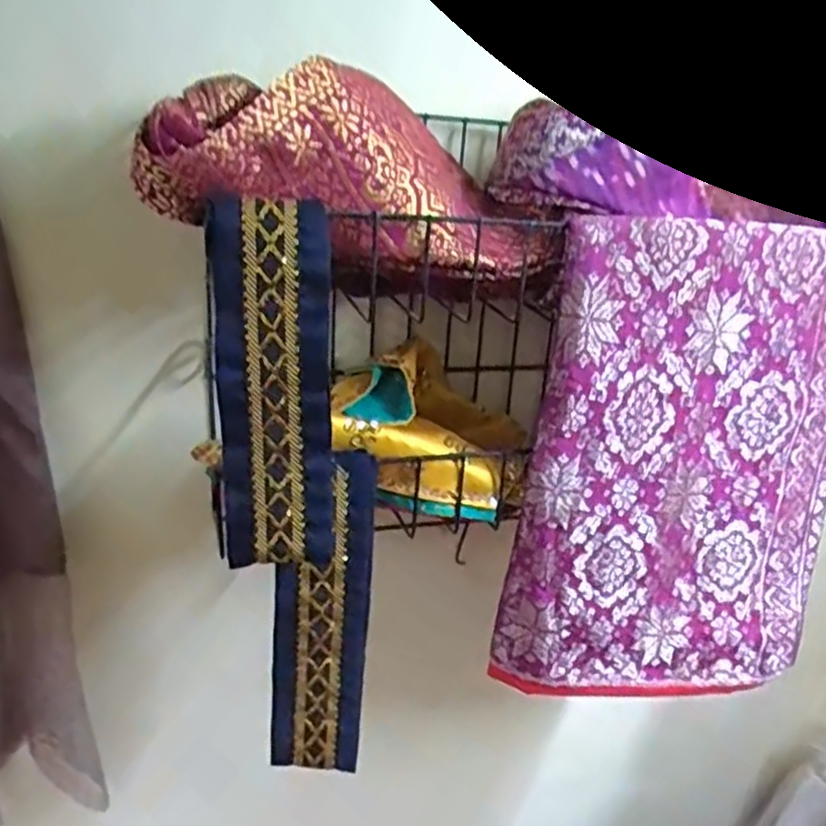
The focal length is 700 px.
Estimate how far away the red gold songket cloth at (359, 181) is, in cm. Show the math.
Edge pixels: (150, 110), (558, 272)
Actual span ≈ 21.9 cm
Span in pixels = sqrt((558 - 150)^2 + (272 - 110)^2) = 439 px
Depth = focal length * actual span / span in pixels = 700 * 21.9 / 439 = 34.9 cm
